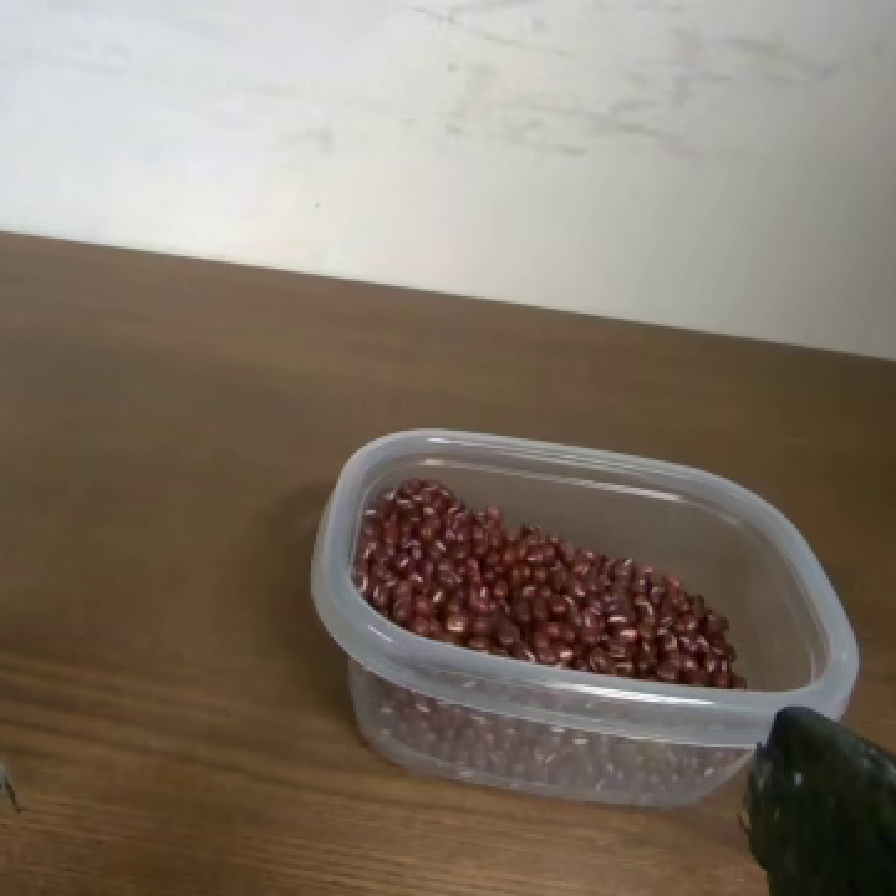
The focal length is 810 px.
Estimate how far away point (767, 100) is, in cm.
51.4
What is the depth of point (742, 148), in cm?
53.1
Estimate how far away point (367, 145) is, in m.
0.561
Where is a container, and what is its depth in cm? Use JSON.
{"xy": [489, 720], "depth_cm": 22.9}
